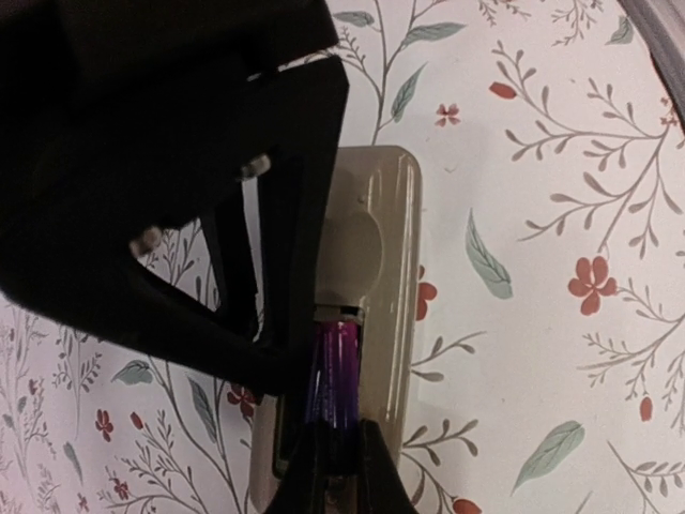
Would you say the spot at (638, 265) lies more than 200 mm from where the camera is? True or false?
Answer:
false
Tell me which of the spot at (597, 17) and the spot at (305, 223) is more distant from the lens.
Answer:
the spot at (597, 17)
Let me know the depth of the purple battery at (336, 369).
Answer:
approx. 93 mm
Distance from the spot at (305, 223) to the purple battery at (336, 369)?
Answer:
approx. 42 mm
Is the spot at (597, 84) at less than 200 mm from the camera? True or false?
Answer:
true
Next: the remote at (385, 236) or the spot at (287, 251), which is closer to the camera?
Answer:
the spot at (287, 251)
